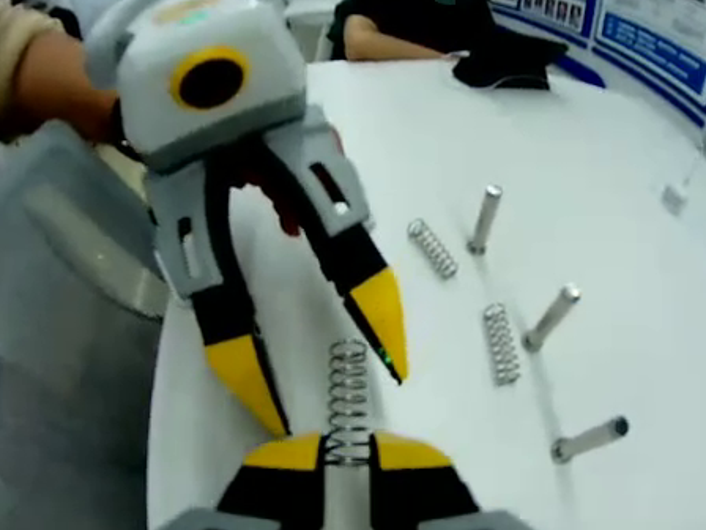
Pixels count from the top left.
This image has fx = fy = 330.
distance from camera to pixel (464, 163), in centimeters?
approx. 32.7 cm
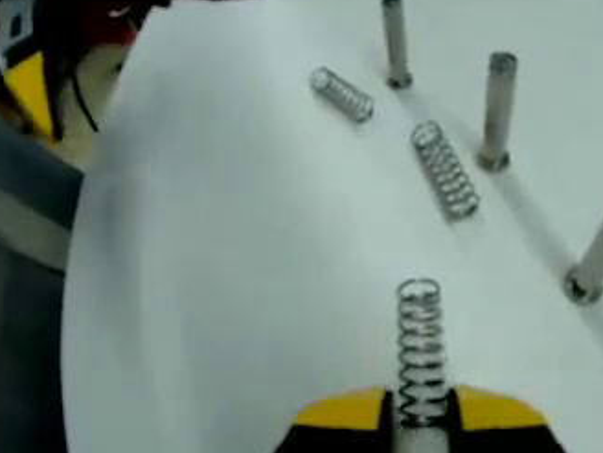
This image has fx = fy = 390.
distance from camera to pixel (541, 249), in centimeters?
approx. 13.3 cm
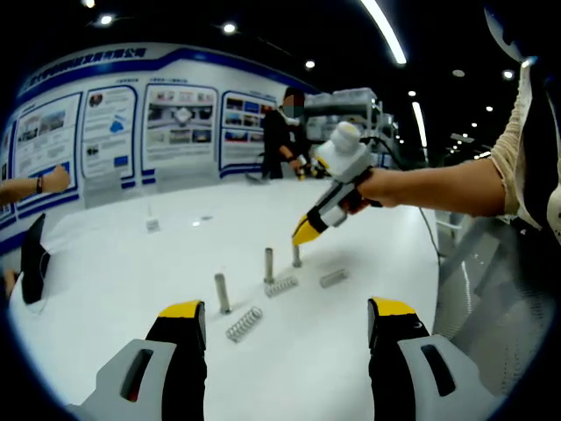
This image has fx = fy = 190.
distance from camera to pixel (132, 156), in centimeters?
approx. 140.6 cm
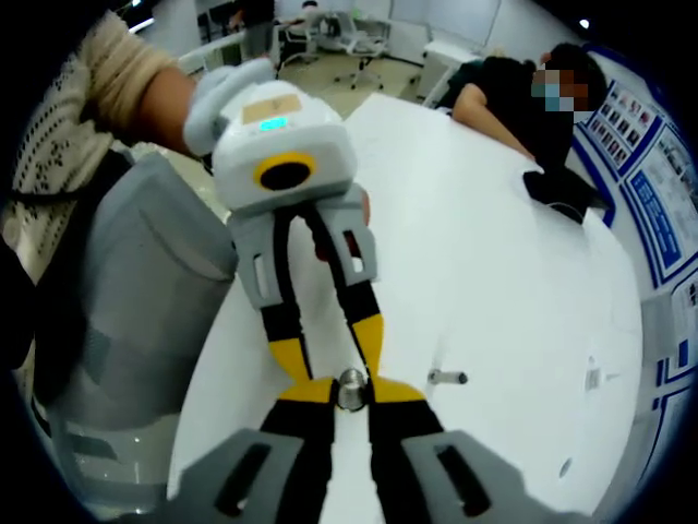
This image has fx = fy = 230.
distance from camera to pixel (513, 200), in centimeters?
approx. 33.5 cm
